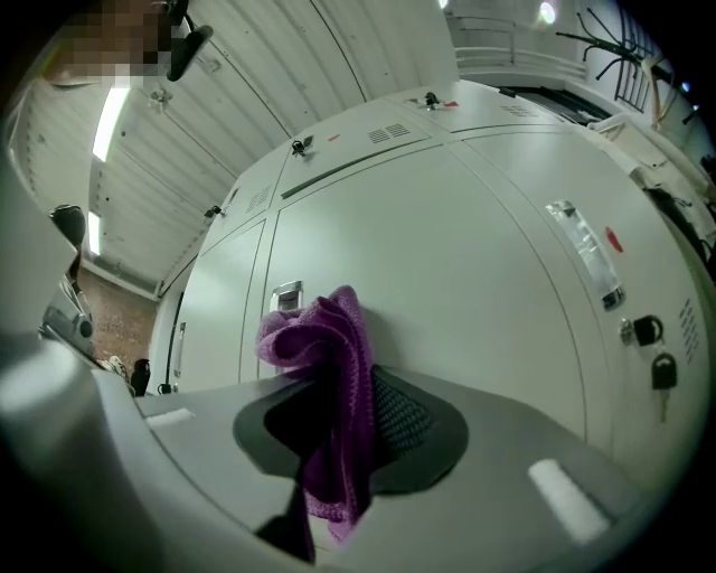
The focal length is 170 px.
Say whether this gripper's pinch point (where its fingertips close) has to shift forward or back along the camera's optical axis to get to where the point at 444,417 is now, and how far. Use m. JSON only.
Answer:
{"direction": "back", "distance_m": 0.058}

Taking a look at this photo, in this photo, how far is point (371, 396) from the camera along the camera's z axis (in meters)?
0.09

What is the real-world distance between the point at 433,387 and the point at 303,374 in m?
0.07

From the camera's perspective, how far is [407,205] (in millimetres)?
157

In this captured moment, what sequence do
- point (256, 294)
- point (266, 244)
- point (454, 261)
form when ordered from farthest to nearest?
1. point (266, 244)
2. point (256, 294)
3. point (454, 261)

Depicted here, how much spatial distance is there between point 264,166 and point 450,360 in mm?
649

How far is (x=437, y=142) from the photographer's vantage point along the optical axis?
0.18 metres

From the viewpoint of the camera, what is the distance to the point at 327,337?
0.10m

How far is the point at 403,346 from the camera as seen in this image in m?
0.11

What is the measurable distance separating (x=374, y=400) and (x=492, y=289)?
11.0cm

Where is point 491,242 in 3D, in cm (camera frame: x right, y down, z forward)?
(10.9, -3.3, 11.2)

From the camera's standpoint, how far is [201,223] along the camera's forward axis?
5.841 ft

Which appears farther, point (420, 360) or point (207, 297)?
point (207, 297)

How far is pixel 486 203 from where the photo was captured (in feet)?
0.41

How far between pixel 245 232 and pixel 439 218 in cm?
31.1

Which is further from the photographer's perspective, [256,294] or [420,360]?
[256,294]

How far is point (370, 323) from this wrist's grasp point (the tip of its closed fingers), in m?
0.04

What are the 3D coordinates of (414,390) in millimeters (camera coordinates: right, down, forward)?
(28, 51, 71)

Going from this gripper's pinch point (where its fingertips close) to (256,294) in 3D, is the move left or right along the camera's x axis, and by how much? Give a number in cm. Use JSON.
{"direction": "left", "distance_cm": 11.3}

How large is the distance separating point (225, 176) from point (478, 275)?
2.24 meters

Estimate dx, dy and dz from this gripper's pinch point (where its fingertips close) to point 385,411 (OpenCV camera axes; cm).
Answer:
(2.4, 1.8, -2.6)

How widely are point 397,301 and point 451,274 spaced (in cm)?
4.5

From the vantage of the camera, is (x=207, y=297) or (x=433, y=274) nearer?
(x=433, y=274)

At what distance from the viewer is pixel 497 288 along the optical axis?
10.0 centimetres

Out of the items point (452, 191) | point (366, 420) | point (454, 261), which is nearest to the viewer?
point (366, 420)

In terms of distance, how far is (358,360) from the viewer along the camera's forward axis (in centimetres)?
10.1

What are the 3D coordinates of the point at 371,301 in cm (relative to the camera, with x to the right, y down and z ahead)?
(1.3, 1.4, 13.2)
